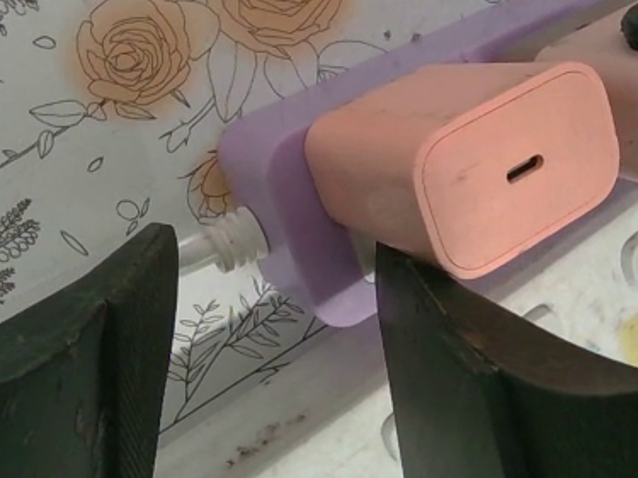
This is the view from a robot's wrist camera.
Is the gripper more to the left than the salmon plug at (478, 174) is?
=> yes
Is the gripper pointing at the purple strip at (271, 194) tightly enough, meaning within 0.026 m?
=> yes
